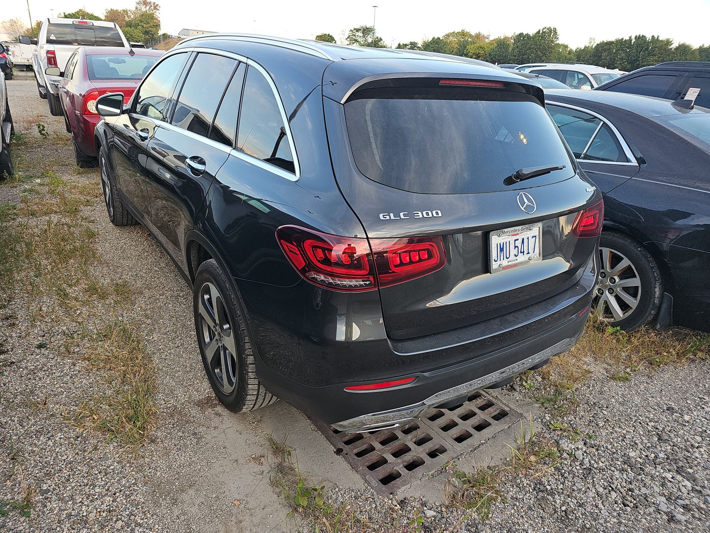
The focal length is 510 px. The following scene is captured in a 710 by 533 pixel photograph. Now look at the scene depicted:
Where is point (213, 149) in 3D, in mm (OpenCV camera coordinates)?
(-732, -604, 2635)

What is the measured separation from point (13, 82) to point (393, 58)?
22.6 m

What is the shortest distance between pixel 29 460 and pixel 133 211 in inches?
92.2

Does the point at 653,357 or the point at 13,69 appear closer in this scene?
the point at 653,357

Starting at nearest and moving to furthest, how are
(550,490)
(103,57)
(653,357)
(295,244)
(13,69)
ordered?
(295,244) → (550,490) → (653,357) → (103,57) → (13,69)

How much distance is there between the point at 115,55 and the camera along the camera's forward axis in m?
7.70

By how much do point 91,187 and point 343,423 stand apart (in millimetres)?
5685

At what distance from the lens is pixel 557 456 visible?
253 cm

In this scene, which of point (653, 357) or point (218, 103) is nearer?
point (218, 103)

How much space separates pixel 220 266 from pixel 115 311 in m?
1.69

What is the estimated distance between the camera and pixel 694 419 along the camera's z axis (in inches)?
114

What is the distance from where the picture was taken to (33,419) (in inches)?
102

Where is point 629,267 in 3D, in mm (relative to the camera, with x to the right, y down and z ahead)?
(1913, 8, 3549)

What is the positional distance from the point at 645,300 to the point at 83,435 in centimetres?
347

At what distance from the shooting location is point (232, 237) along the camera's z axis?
2275 millimetres

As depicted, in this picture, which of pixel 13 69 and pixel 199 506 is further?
pixel 13 69

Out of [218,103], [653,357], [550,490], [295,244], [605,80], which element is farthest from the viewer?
[605,80]

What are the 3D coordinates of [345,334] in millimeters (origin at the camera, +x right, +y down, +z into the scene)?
(-33, 245, 1834)

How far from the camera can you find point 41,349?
3168mm

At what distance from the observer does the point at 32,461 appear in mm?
2328

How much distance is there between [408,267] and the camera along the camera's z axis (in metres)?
1.85

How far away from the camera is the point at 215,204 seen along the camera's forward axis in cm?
244

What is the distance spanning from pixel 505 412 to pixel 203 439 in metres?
1.64
